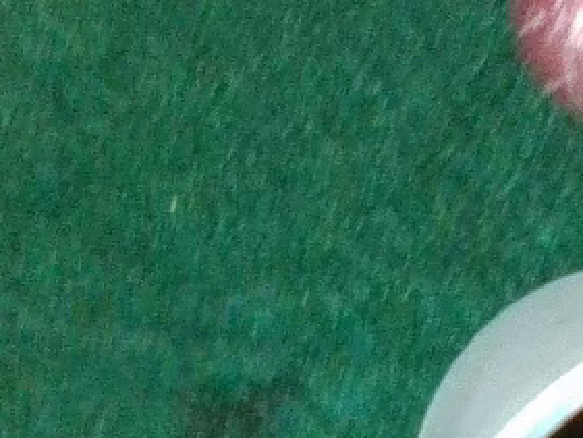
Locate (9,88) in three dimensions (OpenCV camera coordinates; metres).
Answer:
(-0.074, -0.035, 0.337)

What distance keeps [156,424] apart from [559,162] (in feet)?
0.419

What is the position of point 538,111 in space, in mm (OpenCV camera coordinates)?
(63, -28, 319)

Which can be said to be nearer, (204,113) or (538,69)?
(538,69)

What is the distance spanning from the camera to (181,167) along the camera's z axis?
33.3 centimetres

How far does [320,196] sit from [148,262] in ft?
0.162

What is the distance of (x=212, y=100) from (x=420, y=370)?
0.089 metres

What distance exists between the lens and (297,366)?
335 millimetres

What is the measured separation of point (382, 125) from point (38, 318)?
10.6 cm

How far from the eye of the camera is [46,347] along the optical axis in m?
0.344

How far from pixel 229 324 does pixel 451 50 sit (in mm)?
93

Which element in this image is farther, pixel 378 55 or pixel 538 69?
pixel 378 55

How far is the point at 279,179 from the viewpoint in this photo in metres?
0.330

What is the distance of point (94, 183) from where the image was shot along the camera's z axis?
1.105 feet

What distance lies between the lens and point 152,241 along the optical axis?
1.105 feet

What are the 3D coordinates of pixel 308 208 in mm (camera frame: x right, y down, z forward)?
(4, -3, 330)

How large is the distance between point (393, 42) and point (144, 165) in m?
0.073

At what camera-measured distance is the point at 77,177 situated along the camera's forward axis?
337 mm

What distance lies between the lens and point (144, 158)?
1.097ft

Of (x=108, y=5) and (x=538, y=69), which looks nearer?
(x=538, y=69)

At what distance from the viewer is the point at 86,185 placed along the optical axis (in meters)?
0.337
